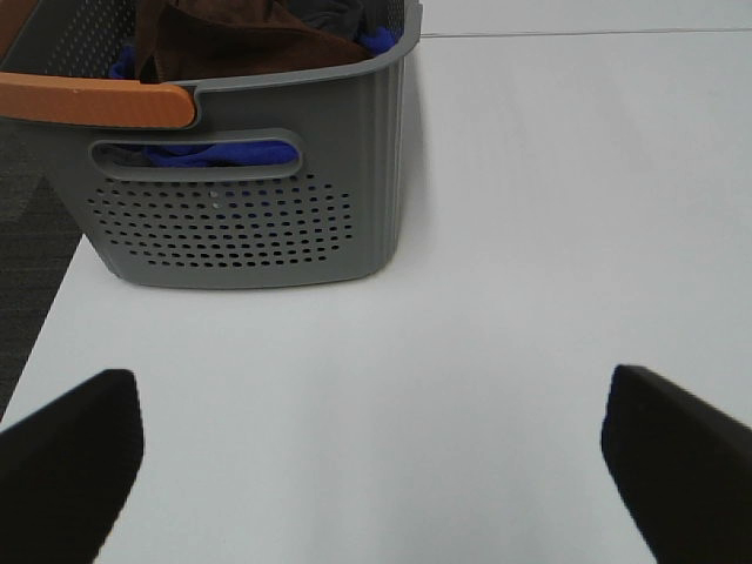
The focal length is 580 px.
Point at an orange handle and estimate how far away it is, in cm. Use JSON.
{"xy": [94, 101], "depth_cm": 30.3}
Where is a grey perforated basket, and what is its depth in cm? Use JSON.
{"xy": [246, 225], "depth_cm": 39.2}
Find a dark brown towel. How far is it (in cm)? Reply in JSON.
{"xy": [241, 37], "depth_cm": 47.2}
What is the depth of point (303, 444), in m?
0.377
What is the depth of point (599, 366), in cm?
40.5
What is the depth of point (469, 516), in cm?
34.4
